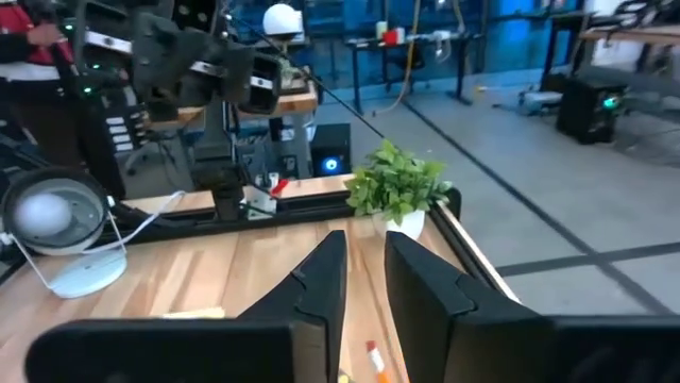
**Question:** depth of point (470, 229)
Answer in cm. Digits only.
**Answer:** 197.6

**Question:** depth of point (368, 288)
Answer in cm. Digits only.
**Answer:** 48.3

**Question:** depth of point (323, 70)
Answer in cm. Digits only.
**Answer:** 459.8

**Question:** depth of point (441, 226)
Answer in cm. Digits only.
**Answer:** 58.7

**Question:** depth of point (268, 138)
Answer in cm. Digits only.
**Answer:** 307.1

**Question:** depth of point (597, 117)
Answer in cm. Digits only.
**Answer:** 277.5

